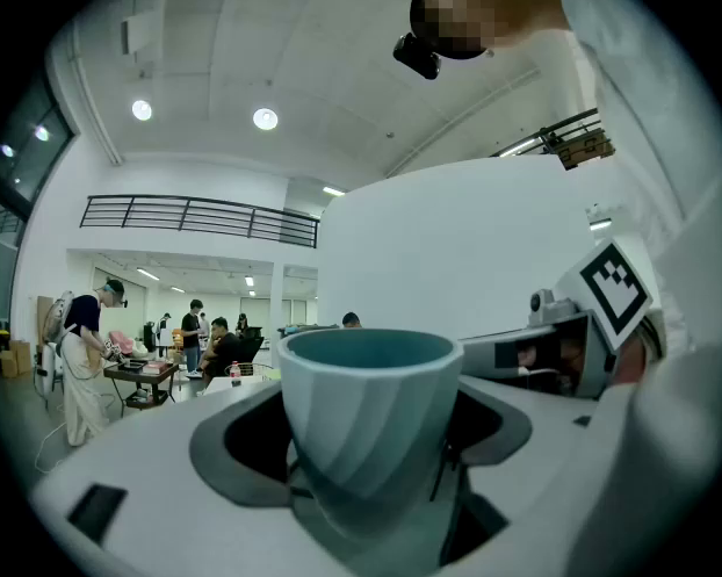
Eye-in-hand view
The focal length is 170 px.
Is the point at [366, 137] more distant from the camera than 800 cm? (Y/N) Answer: N.
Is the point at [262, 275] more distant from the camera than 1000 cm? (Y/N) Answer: N.
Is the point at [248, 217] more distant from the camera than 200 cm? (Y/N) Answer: Y.
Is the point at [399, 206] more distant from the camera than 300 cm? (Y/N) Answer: N.
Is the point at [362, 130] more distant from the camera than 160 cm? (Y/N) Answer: Y.
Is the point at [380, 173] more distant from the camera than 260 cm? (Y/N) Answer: Y.
